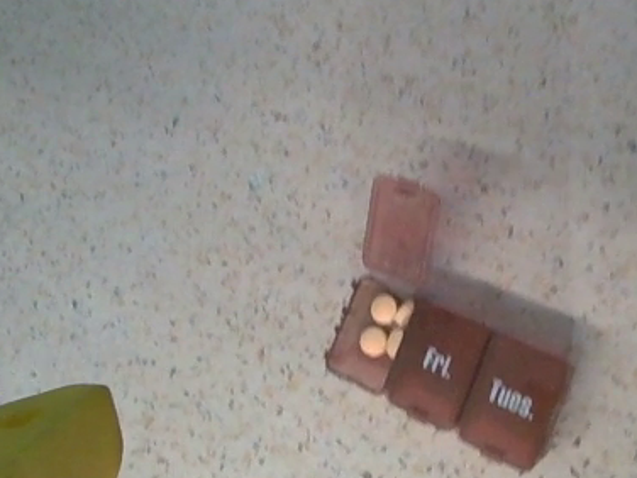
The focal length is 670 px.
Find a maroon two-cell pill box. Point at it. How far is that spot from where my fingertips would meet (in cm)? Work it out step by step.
Where the fingertips would meet: at (395, 417), depth: about 9.3 cm
Maroon two-cell pill box: at (463, 375), depth: about 22.9 cm
Forward = object depth - fingertip depth = 22.9 - 9.3 = 13.6 cm
Right of the fingertips: about 2.6 cm
Down from the fingertips: about 3.6 cm
Distance = sqrt(forward^2 + right^2 + down^2) = sqrt(13.6^2 + 2.6^2 + 3.6^2) = 14.3 cm
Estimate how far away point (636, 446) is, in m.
0.223
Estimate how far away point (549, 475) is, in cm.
23.0
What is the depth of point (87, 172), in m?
0.358
